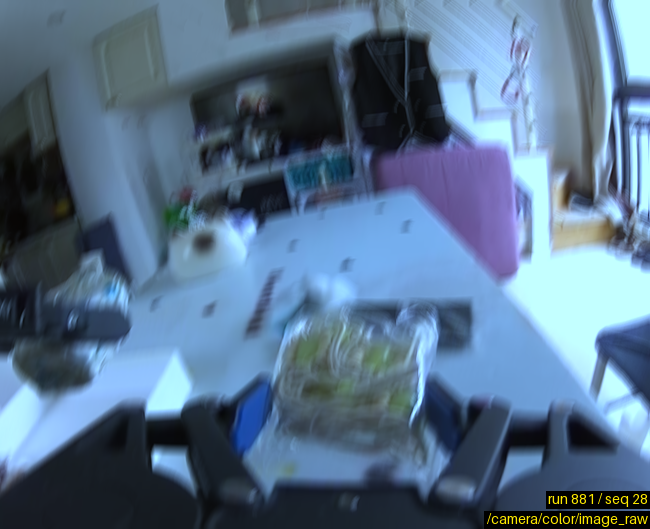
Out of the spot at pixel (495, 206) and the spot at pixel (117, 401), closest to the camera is the spot at pixel (117, 401).
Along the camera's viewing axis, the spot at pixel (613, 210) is 1.97 meters out.
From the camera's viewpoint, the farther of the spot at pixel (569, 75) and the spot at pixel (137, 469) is the spot at pixel (569, 75).
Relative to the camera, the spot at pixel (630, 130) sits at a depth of 1.80 meters.
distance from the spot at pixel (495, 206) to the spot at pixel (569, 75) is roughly 1.42 meters
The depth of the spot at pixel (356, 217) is 0.93 meters.
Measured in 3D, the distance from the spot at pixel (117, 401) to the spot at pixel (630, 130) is 2.98 meters.
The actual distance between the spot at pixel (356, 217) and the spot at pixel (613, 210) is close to 2.19 meters.
